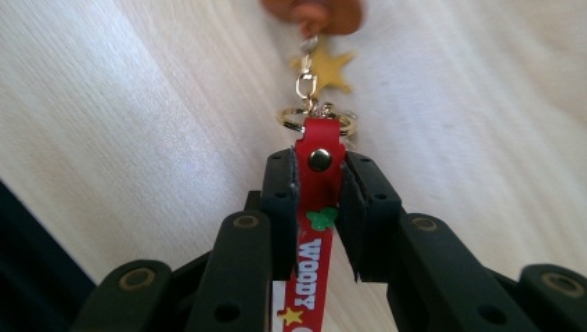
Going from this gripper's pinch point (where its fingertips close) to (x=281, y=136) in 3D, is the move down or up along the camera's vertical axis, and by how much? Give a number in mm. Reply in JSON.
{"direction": "up", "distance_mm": 21}

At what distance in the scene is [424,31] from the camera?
5.65 inches

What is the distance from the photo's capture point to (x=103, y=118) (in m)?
0.138

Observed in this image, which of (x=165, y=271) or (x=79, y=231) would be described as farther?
(x=79, y=231)

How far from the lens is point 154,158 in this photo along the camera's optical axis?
144mm

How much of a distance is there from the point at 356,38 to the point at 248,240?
115mm

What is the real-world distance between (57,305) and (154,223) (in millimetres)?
79

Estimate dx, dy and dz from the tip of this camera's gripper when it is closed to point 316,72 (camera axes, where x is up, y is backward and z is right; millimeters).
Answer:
(50, -29, 2)

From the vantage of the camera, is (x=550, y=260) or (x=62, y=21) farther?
(x=550, y=260)

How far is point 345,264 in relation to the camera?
6.53 inches

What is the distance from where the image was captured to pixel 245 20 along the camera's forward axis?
136mm

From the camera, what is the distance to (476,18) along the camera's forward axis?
144 mm

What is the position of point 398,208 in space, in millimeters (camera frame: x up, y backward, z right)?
(-10, -74, 26)

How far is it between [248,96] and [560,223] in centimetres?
19.2

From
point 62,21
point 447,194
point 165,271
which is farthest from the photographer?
point 447,194

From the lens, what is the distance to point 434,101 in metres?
0.151

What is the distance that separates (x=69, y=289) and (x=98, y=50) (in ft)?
0.419

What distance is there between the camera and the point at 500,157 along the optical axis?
16.1cm

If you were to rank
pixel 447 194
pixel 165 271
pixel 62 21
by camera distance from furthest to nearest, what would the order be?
pixel 447 194 > pixel 62 21 > pixel 165 271

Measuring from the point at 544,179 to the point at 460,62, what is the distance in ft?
0.277

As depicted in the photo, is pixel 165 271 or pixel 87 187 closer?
pixel 165 271

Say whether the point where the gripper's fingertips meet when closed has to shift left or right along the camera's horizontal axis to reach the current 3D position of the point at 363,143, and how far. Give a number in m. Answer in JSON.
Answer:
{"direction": "right", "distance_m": 0.027}

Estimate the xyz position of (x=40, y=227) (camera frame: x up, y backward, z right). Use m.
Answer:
(-0.031, -0.151, -0.127)

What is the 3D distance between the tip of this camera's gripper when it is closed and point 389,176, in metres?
0.062

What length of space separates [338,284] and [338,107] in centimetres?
9.8

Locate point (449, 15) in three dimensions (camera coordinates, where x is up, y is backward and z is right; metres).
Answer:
(0.072, -0.143, 0.075)

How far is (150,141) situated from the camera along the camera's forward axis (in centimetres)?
14.3
